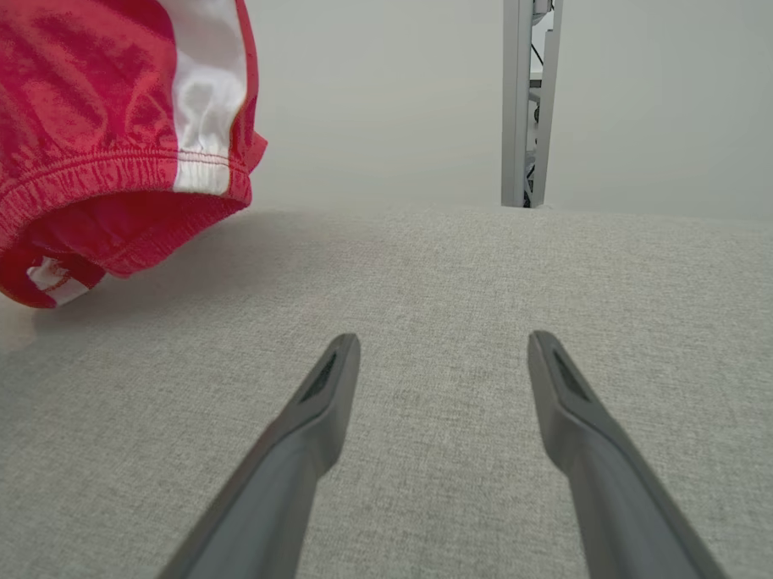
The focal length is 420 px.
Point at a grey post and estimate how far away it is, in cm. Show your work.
Location: (519, 89)
Edges: (502, 88), (555, 89)
Size in pixels = sqrt((555 - 502)^2 + (89 - 88)^2) = 53 px
True size ≈ 6.9 cm
Distance from the camera = focal length * true size / size in pixels = 420 * 6.9 / 53 = 54.7 cm
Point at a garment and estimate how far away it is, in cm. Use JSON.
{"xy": [66, 122], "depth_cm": 17.0}
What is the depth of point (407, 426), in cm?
17.0
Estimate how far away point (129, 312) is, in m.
0.243
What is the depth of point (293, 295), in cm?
24.6
